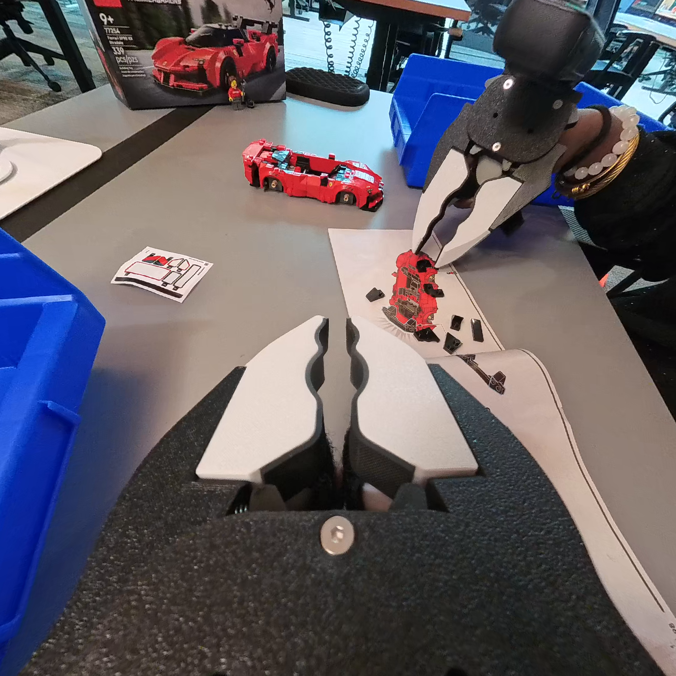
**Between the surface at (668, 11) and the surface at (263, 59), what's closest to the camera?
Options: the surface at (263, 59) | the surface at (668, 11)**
the surface at (263, 59)

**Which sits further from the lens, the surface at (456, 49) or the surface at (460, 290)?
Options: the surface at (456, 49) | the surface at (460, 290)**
the surface at (456, 49)

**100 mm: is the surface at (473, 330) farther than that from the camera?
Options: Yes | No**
Yes

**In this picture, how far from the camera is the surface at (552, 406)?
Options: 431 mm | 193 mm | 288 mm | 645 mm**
193 mm

